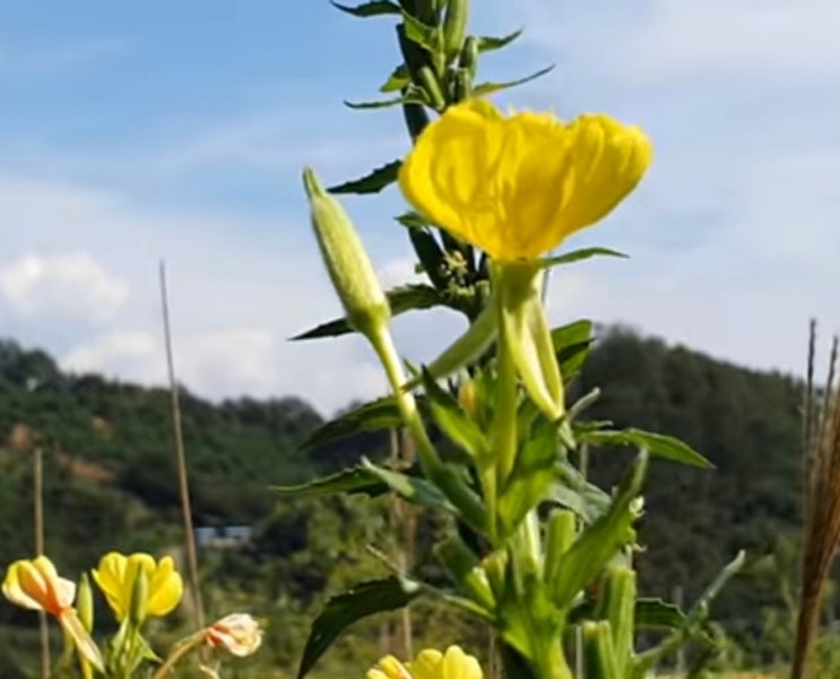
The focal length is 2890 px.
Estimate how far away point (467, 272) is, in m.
0.716
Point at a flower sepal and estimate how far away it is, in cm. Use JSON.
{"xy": [528, 333], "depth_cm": 55.0}
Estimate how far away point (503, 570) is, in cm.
53.5
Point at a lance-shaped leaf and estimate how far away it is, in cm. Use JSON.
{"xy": [599, 539], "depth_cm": 52.8}
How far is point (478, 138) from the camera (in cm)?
52.6
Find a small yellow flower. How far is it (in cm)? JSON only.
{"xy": [521, 175], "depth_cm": 52.3}
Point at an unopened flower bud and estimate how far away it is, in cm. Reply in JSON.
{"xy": [346, 259], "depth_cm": 58.5}
